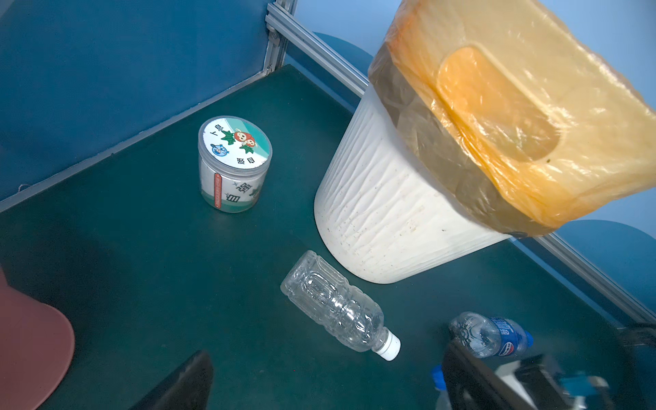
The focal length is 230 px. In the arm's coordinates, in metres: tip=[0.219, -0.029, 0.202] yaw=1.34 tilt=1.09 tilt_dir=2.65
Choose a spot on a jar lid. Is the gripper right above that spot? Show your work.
Jar lid: at (234, 146)
Where the gripper would land: (244, 365)
Offset right in the image ≈ -0.059 m
Offset up in the image ≈ 0.197 m
Image right, in the arm's axes = (cos(yaw), sin(yaw)) = (cos(1.34), sin(1.34)) = (0.229, 0.973)
Image up, in the arm's axes = (-sin(yaw), cos(yaw)) = (-0.973, 0.229)
Move = offset right × image right + offset up × image up = -0.059 × (0.229, 0.973) + 0.197 × (-0.973, 0.229) = (-0.205, -0.012) m
Target = tip + move = (0.219, -0.029) + (-0.205, -0.012) = (0.014, -0.041) m
Distance to move = √((-0.205)² + (-0.012)²) = 0.205 m
Lined up (within 0.02 m)? 0.205 ≥ 0.02, so no
